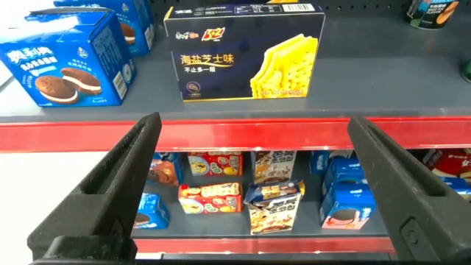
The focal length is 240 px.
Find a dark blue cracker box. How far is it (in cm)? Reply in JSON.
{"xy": [66, 55], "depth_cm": 25.3}
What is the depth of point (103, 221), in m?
0.072
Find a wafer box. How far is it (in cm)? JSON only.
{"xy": [244, 46], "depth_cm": 25.4}
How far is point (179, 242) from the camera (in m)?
0.580
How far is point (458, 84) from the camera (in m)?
0.320
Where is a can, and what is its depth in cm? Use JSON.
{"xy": [429, 12], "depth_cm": 40.7}
